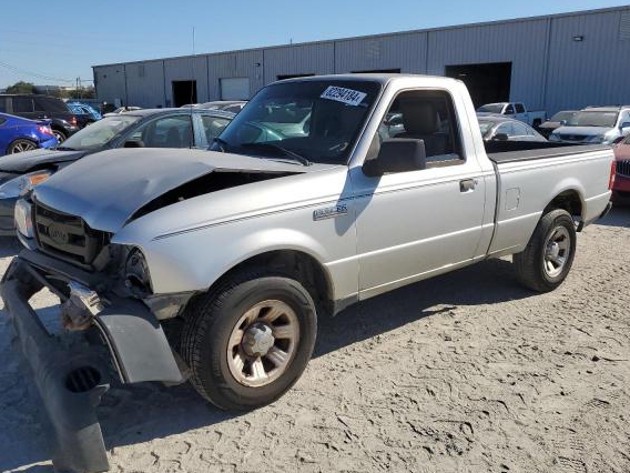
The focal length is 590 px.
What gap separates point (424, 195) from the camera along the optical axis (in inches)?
166

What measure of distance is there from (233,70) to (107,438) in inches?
1648

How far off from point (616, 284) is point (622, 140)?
263 inches

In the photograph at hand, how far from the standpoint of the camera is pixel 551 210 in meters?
5.69

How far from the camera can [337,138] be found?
4107 millimetres

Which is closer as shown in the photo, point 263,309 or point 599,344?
point 263,309

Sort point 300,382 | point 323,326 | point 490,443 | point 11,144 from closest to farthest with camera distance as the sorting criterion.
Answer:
1. point 490,443
2. point 300,382
3. point 323,326
4. point 11,144

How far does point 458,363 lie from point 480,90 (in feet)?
114

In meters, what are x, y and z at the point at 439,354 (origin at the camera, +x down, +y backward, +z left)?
(0.87, -4.32, -0.92)

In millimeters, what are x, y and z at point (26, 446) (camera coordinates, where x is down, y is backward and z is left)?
(1119, -3127, 1538)

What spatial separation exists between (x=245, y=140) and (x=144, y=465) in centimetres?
252

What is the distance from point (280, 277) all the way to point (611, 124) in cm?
1632

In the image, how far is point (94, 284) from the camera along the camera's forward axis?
3197mm

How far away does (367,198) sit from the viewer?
152 inches

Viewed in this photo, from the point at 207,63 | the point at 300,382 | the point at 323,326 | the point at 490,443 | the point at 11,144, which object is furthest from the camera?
the point at 207,63

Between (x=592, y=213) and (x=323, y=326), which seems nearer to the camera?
(x=323, y=326)

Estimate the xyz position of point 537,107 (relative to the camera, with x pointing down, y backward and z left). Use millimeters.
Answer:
(-6291, -28622, -10835)

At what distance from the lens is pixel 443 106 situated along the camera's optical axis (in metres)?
4.74

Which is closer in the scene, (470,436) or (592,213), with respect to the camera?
(470,436)

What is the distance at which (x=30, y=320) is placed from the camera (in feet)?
11.3

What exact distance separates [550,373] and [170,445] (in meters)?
2.57

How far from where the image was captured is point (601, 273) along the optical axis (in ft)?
21.1

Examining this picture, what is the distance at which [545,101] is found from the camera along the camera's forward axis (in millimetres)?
28185
